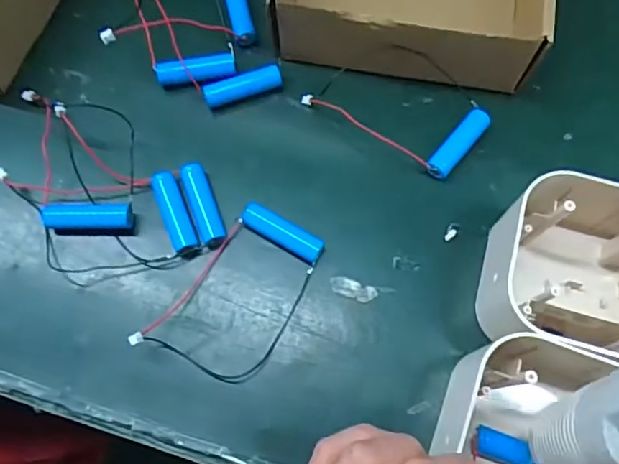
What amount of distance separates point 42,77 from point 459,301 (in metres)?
0.298

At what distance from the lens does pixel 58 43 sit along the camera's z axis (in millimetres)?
372

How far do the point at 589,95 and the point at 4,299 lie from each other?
1.265ft

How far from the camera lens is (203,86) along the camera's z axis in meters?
0.352

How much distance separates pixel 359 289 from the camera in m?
0.331

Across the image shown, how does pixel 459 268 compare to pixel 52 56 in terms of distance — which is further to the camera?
pixel 52 56

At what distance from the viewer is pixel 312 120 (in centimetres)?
36.3

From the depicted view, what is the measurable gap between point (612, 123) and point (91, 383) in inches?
14.05

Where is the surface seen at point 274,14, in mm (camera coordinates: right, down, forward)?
(-21, -132, 341)

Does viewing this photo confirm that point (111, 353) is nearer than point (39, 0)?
Yes

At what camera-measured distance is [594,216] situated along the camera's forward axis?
33.3cm

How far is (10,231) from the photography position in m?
0.336

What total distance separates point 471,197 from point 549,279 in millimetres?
66

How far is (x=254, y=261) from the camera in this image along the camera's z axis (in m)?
0.337

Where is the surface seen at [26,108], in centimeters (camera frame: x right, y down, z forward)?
(-18.0, -7.9, 35.7)

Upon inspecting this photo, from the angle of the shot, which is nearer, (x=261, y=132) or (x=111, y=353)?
(x=111, y=353)

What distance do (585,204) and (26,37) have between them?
36.2 cm

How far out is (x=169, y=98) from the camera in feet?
1.230

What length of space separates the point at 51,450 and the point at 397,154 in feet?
2.372

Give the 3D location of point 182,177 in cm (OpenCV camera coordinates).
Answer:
(-7.7, -3.3, 34.0)

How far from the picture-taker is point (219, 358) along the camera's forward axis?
1.041 ft
